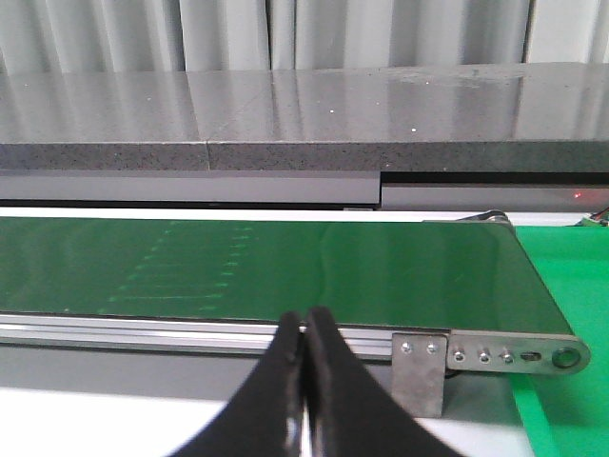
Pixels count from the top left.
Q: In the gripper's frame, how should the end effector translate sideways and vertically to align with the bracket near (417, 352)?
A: 6.9 cm right, 10.9 cm down.
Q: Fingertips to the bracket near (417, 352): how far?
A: About 19.3 cm.
